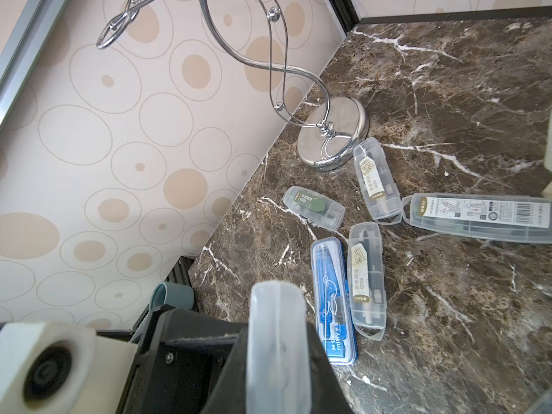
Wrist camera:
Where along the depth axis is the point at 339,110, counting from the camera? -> Estimated at 43.6 centimeters.
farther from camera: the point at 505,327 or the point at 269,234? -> The point at 269,234 is the farther one.
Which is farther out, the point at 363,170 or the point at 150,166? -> It's the point at 150,166.
